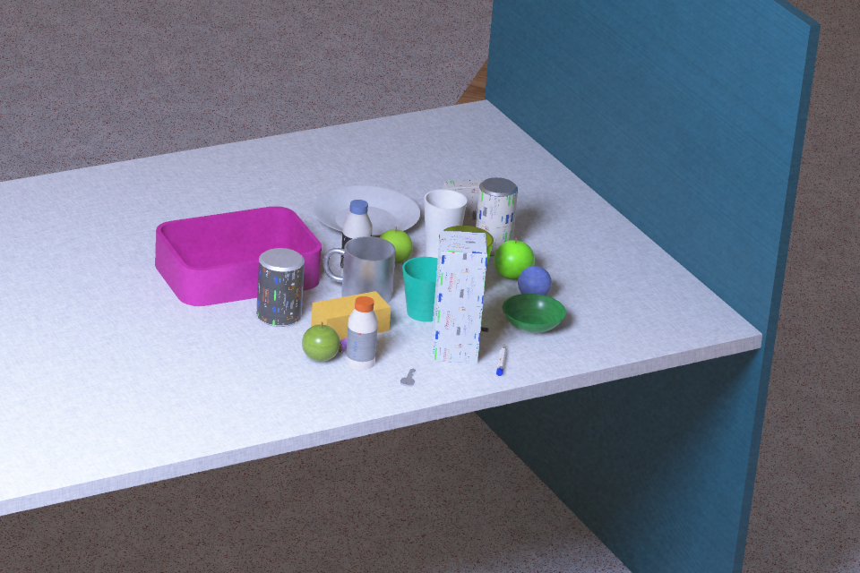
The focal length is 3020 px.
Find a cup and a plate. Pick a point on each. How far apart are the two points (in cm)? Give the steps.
Cup: at (420, 287), depth ~ 491.9 cm
Plate: at (379, 212), depth ~ 527.7 cm
Difference in the image plane ~ 15.0 cm
Depth difference = 527.7 - 491.9 = 35.8 cm
Straight-line distance = sqrt(difference in the image plane**2 + depth difference**2) = sqrt(15.0**2 + 35.8**2) = 38.8 cm
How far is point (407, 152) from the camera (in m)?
5.50
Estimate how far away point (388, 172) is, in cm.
542.4
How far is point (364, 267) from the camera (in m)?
4.95
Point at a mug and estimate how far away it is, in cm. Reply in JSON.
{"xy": [365, 267], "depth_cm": 495.1}
